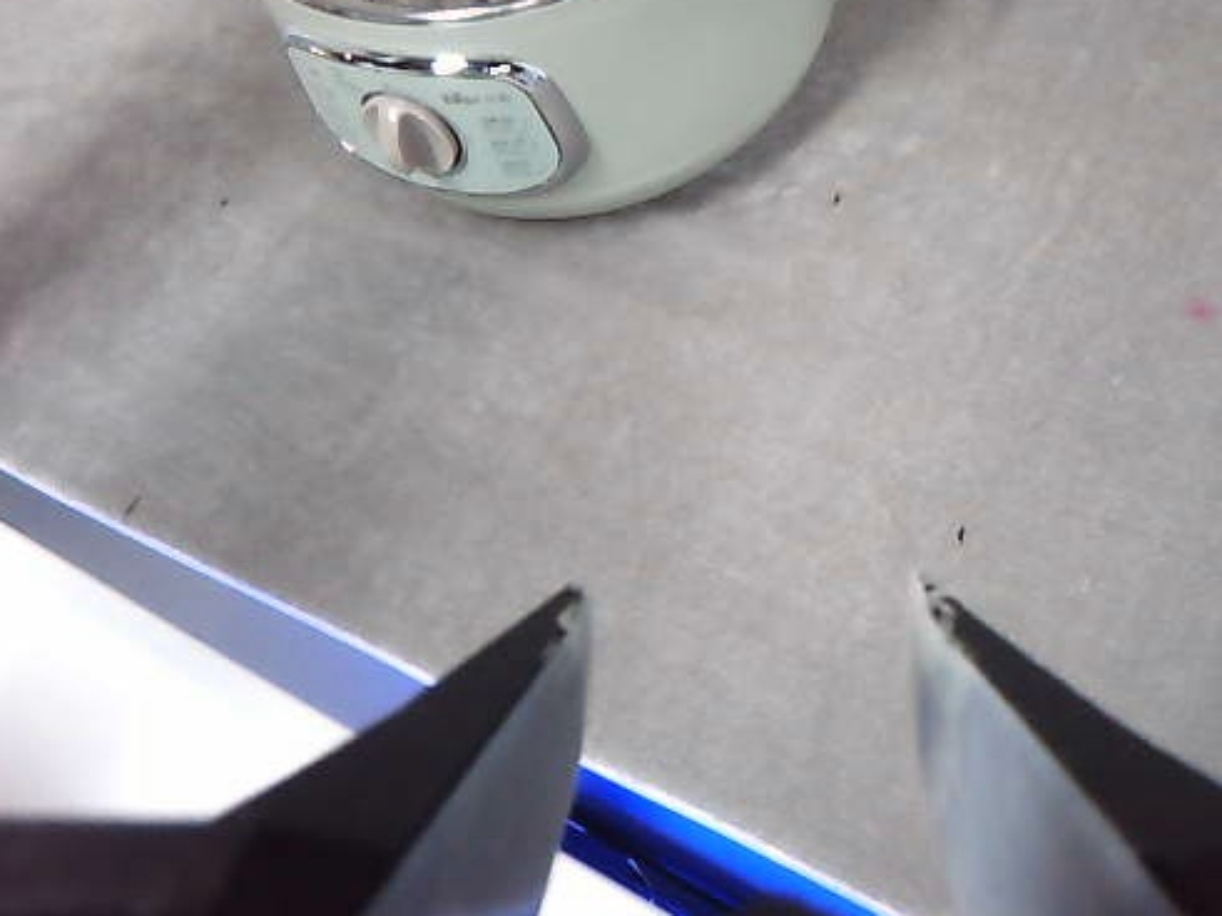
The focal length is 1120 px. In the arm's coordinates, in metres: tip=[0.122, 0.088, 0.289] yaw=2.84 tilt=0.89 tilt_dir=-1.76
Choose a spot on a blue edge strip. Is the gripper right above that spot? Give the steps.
Blue edge strip: at (732, 879)
Where the gripper would land: (880, 911)
Offset right in the picture ≈ -0.050 m
Offset up in the picture ≈ 0.011 m
Picture right, in the arm's axes = (cos(yaw), sin(yaw)) = (cos(2.84), sin(2.84)) = (-0.955, 0.297)
Picture up, in the arm's axes = (-sin(yaw), cos(yaw)) = (-0.297, -0.955)
Move = offset right · picture right + offset up · picture up = -0.050 · (-0.955, 0.297) + 0.011 · (-0.297, -0.955) = (0.044, -0.025) m
Target = tip + move = (0.122, 0.088) + (0.044, -0.025) = (0.166, 0.063) m
Distance to move = √(0.044² + (-0.025)²) = 0.051 m
Lined up (within 0.02 m)? 0.051 ≥ 0.02, so no
